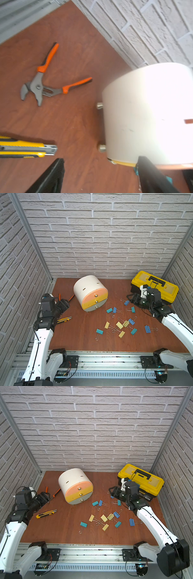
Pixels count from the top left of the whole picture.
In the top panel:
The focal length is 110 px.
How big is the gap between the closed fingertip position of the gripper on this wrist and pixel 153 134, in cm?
12.3

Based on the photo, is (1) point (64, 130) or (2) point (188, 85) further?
(1) point (64, 130)

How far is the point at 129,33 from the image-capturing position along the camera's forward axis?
0.51m

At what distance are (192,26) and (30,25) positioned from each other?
551mm

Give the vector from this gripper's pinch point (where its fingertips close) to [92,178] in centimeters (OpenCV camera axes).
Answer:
(-1.5, 16.3, 20.7)

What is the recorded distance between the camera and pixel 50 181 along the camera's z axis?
70mm

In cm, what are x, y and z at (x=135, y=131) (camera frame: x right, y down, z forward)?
(7.3, 6.2, 19.4)

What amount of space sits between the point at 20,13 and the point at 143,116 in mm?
427

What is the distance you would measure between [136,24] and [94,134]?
467 mm

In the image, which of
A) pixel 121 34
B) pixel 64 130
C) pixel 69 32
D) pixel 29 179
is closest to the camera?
pixel 29 179

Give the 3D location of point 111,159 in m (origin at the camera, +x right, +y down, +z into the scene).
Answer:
(0.035, 0.136, 0.245)

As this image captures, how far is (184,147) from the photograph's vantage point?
0.518ft

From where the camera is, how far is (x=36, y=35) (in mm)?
333

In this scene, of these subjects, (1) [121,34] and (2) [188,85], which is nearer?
(2) [188,85]

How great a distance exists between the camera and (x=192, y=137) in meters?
0.16

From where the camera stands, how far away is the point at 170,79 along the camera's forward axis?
0.20 meters

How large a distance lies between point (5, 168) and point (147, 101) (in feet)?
0.98

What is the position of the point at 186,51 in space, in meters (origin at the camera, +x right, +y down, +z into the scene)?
(0.384, -0.178, 0.448)

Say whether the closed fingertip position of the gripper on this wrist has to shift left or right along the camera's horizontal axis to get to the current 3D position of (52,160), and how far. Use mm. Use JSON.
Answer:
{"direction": "left", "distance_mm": 109}

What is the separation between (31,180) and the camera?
23.3cm

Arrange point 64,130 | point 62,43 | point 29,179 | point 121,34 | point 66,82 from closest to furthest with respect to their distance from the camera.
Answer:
point 29,179, point 64,130, point 66,82, point 62,43, point 121,34

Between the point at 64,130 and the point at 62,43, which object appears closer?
the point at 64,130

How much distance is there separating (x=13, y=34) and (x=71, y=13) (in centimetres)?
23.2

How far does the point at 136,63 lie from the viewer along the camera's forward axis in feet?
1.96

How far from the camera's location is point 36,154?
0.24m

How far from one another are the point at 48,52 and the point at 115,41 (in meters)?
0.37

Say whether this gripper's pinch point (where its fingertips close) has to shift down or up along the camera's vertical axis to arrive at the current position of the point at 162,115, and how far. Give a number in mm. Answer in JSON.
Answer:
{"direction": "up", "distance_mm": 22}
